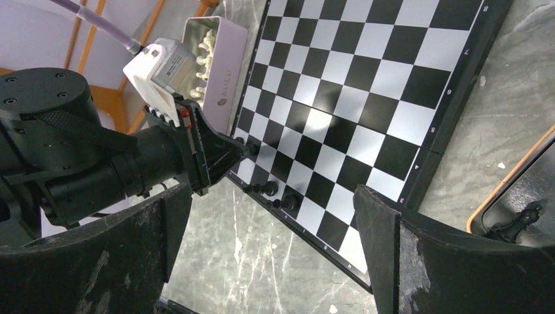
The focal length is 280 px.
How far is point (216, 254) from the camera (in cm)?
47.3
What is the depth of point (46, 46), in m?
0.717
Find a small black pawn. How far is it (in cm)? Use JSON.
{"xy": [268, 189], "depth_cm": 35.2}
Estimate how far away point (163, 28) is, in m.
0.651
